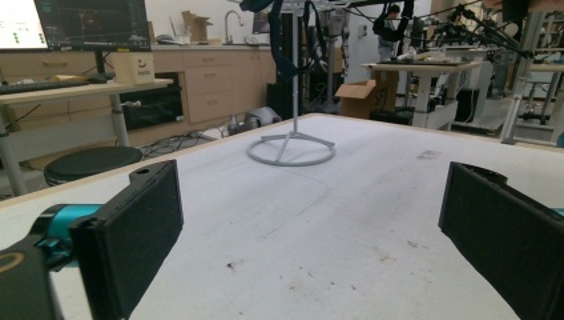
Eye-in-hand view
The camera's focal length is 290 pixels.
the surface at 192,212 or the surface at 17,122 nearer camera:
the surface at 192,212
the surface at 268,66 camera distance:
11.4 ft
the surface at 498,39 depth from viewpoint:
5.2 ft
